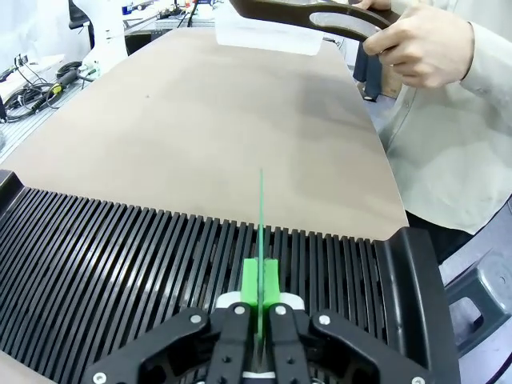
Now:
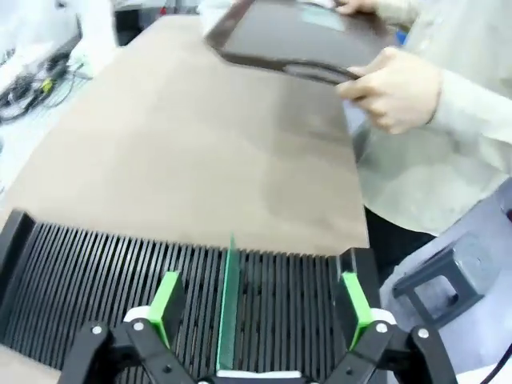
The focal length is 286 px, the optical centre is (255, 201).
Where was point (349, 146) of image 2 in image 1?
[375, 134]
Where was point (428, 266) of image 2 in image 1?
[453, 287]
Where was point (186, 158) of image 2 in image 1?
[197, 137]
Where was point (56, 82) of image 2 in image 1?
[66, 87]
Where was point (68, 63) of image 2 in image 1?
[79, 69]
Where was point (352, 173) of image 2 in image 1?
[382, 156]
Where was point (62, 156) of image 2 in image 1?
[60, 135]
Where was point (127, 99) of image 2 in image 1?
[136, 88]
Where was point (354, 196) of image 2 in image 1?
[388, 178]
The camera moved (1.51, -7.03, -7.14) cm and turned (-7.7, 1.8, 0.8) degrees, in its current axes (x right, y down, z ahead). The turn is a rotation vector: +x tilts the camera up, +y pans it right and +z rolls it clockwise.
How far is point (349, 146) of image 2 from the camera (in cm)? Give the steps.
Same point in image 1: (375, 134)
Lens distortion: too large to triangulate
Estimated depth ≈ 49.7 cm
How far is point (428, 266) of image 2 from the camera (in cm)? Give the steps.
Same point in image 1: (453, 287)
Lens distortion: too large to triangulate
Estimated depth ≈ 104.0 cm
